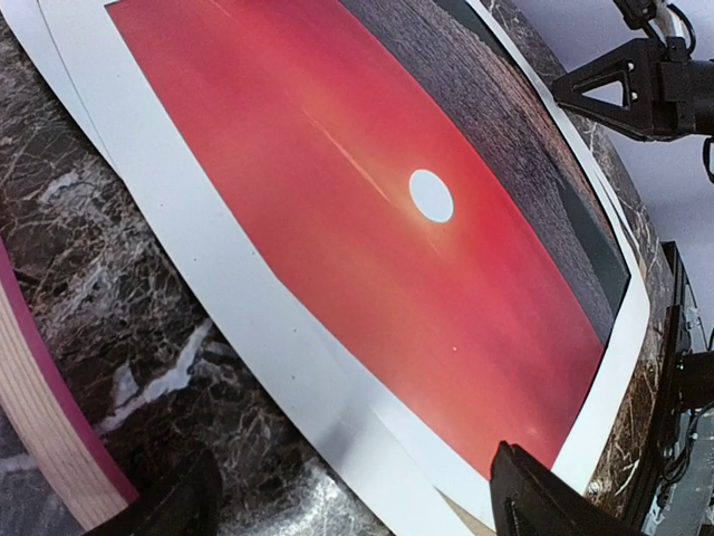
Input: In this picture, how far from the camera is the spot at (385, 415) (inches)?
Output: Around 5.2 in
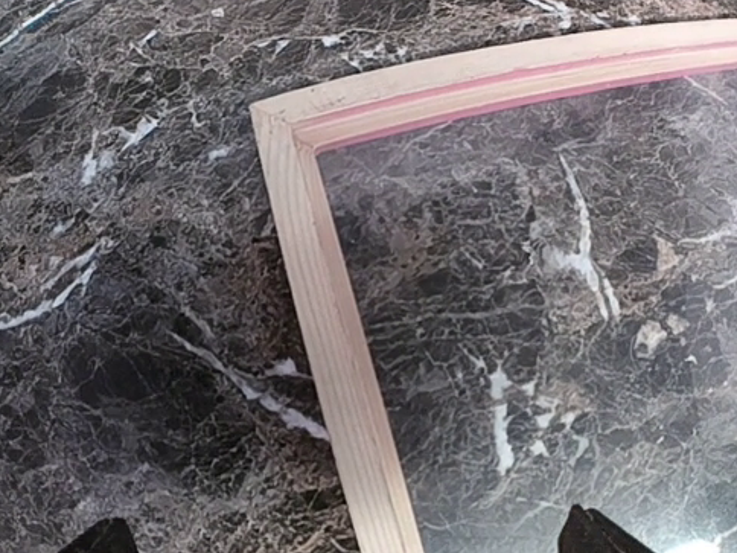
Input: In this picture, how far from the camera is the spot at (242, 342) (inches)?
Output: Around 7.5 in
